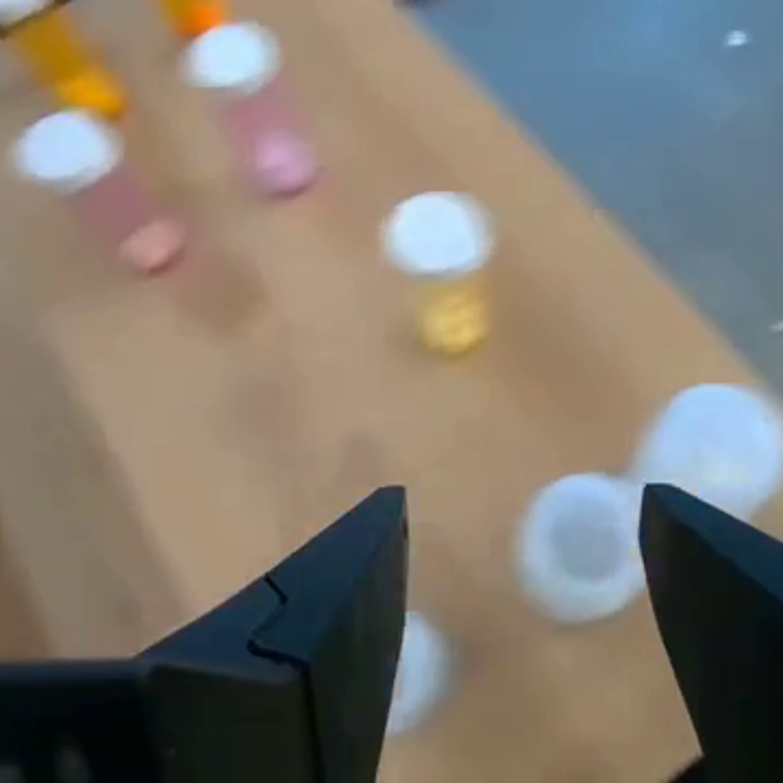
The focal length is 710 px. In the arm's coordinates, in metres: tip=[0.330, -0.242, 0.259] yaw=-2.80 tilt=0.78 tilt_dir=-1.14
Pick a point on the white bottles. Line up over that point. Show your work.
White bottles: pixel (581, 540)
Spot straight below the gripper: (535, 579)
Error right in the picture ≈ 0.012 m
Error up in the picture ≈ 0.009 m
Picture right, in the arm's axes = (cos(yaw), sin(yaw)) = (cos(-2.80), sin(-2.80)) = (-0.942, -0.335)
Picture up, in the arm's axes = (-sin(yaw), cos(yaw)) = (0.335, -0.942)
Move = error right × picture right + error up × picture up = 0.012 × (-0.942, -0.335) + 0.009 × (0.335, -0.942) = (-0.008, -0.012) m
Target = tip + move = (0.330, -0.242) + (-0.008, -0.012) = (0.322, -0.254) m
Distance to move = √((-0.008)² + (-0.012)²) = 0.014 m
Lined up before the move (within 0.02 m)? 0.014 < 0.02, so yes
